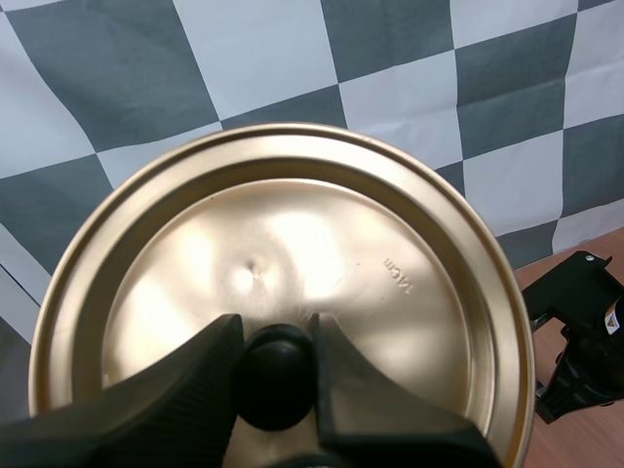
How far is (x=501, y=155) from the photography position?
562 mm

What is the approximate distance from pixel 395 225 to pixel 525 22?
474 mm

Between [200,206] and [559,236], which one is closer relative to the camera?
[200,206]

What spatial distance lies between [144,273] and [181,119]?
0.354 metres

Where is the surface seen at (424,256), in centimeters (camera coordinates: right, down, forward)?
(4.1, 0.9, 14.9)

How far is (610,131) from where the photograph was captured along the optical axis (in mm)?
564

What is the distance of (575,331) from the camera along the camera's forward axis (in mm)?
350

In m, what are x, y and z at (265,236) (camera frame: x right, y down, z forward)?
(-0.021, 0.001, 0.149)

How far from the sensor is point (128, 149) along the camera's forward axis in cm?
45.4

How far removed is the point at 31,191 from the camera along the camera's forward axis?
45.0 centimetres

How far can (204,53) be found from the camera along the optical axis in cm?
43.1

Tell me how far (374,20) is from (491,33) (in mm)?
154

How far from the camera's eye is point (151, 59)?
420 mm

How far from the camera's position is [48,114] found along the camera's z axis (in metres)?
0.418

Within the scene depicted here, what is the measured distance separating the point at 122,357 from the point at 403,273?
11.2 centimetres

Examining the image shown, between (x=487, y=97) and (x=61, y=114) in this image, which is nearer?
(x=61, y=114)

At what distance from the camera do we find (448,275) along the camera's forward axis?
0.147 m

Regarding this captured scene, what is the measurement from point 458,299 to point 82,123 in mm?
458

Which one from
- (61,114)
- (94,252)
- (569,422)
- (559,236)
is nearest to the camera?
(94,252)

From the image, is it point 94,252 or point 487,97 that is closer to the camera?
point 94,252

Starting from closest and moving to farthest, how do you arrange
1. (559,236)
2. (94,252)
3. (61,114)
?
(94,252) < (61,114) < (559,236)

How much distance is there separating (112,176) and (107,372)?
1.261 feet

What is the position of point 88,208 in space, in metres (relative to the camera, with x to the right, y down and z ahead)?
(-0.290, -0.031, 0.473)
